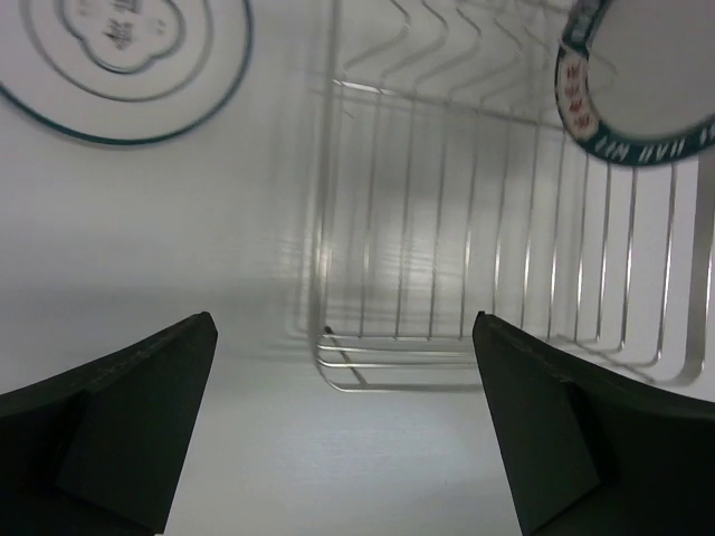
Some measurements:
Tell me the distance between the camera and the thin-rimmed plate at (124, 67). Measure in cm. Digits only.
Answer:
30.6
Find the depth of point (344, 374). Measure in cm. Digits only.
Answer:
35.9
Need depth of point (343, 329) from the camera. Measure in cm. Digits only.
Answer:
35.9
